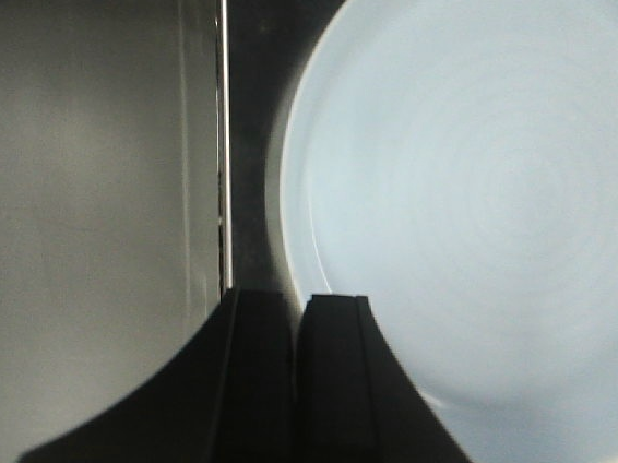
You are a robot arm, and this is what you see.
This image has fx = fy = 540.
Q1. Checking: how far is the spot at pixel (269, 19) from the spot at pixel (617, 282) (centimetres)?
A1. Approx. 16.1 cm.

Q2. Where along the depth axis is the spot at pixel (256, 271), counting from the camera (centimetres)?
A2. Approx. 18.5 cm.

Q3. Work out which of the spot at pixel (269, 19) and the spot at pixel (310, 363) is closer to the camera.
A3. The spot at pixel (310, 363).

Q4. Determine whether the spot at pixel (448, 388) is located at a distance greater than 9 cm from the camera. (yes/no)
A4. Yes.

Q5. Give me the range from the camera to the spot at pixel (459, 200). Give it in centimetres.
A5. Approx. 19.7 cm.

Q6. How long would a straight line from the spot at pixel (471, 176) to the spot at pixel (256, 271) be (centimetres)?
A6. Approx. 8.5 cm.

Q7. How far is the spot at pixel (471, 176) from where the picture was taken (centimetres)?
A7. Approx. 19.8 cm.

